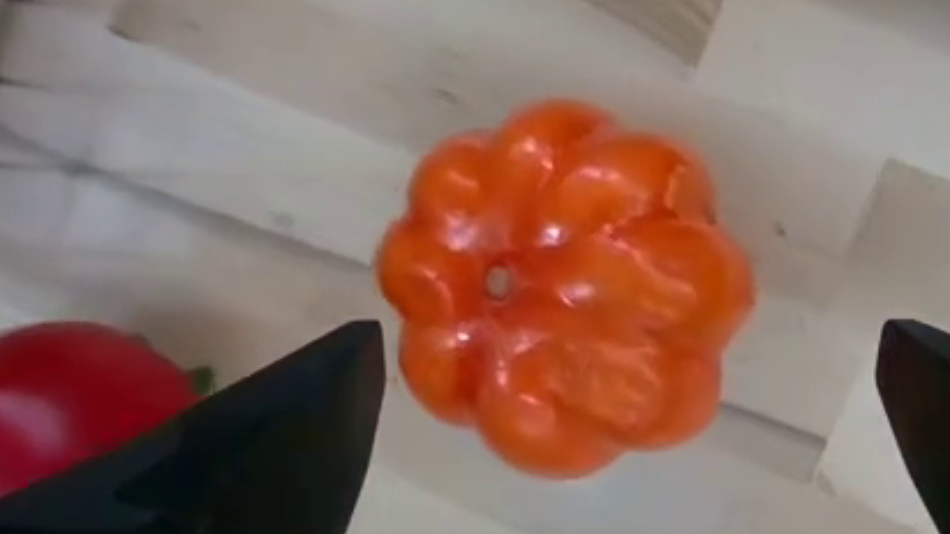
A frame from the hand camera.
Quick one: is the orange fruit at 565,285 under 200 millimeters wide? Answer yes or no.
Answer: Yes.
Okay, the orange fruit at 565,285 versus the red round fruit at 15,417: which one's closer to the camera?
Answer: The orange fruit.
